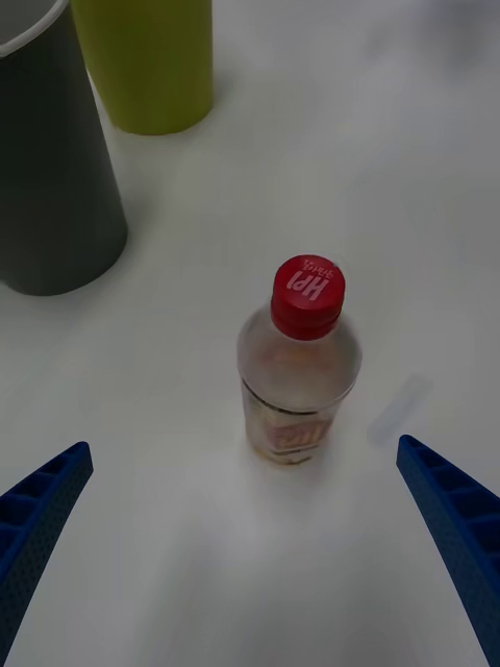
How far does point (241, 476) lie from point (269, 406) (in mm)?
141

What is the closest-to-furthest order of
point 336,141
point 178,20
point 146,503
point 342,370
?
point 342,370 < point 146,503 < point 178,20 < point 336,141

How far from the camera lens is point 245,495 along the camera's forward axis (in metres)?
0.33

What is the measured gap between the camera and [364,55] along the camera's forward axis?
64.5cm

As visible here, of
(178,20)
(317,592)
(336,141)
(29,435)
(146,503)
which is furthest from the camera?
(336,141)

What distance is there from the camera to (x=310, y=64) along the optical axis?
0.64 meters

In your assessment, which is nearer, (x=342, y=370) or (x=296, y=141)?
(x=342, y=370)

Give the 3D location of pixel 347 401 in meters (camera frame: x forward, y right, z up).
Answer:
(0.363, 0.088, -0.059)

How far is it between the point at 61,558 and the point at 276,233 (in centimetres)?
36.7

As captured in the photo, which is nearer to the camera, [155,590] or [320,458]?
[155,590]

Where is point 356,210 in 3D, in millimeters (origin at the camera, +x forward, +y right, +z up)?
(479, 127, 147)

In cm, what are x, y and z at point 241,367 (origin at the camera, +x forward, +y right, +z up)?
(21.7, -0.4, -1.7)

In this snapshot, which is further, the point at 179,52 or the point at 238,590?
the point at 179,52

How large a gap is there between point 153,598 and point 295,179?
45.7cm

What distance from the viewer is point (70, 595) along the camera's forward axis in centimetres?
29.6

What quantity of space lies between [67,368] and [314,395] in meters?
0.27

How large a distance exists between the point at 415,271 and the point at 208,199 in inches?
9.92

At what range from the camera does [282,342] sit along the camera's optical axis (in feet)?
0.62

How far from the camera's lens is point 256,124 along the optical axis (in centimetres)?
56.5

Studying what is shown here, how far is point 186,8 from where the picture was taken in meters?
0.45

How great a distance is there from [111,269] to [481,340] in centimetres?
38.4

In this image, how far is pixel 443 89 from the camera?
593 mm

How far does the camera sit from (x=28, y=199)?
1.071 ft
